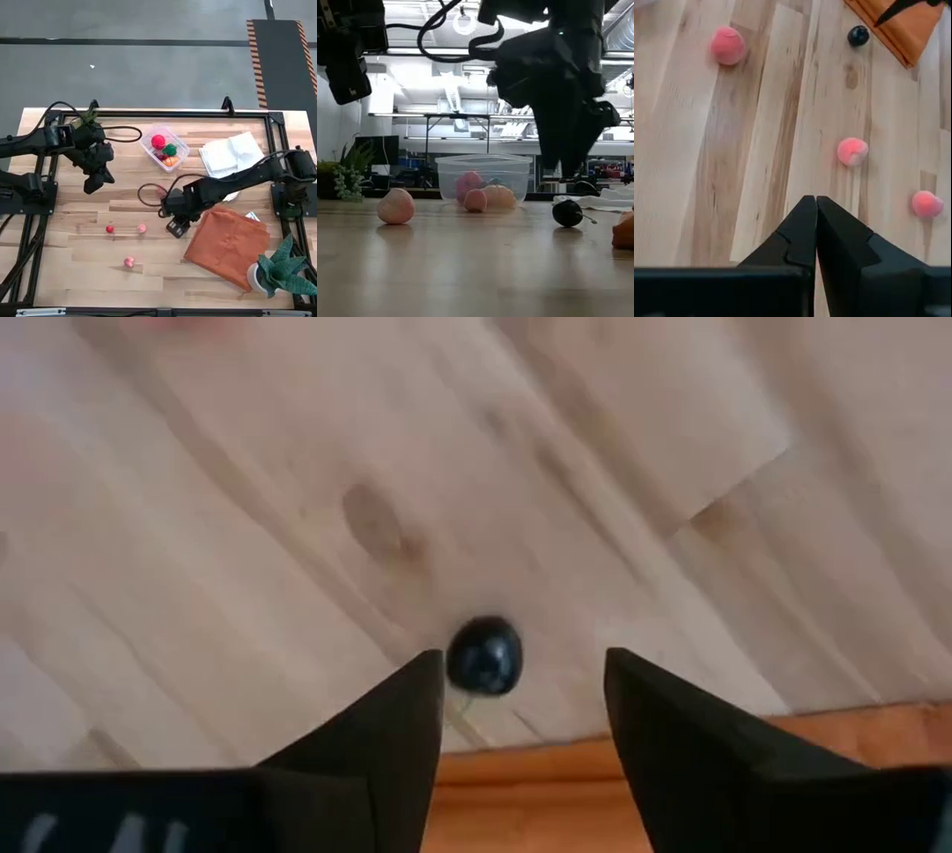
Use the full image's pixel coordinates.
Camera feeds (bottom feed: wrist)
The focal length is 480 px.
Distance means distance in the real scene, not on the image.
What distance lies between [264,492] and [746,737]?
153 millimetres

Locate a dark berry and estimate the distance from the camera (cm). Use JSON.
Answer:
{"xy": [483, 658], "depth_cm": 14.8}

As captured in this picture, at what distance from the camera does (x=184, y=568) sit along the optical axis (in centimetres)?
17.3

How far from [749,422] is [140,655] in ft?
0.74

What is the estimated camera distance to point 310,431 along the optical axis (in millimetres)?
151

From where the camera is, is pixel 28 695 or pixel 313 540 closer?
pixel 313 540

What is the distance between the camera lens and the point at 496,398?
0.14m

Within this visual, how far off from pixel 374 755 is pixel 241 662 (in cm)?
14.2

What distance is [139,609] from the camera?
182mm

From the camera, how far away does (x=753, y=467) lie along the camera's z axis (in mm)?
134

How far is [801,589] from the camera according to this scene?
14.1cm

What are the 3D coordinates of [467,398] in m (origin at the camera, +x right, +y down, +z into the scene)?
(-0.006, -0.055, 0.141)

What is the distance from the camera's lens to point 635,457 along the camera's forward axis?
13.8 cm

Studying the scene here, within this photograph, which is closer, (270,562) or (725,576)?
(725,576)

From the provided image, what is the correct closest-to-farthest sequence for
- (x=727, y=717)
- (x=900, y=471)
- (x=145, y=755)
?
(x=727, y=717)
(x=900, y=471)
(x=145, y=755)

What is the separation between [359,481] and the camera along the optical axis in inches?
6.05

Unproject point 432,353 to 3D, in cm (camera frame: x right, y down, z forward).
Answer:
(-1.6, -6.7, 13.9)

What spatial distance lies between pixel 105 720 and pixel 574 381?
0.23m
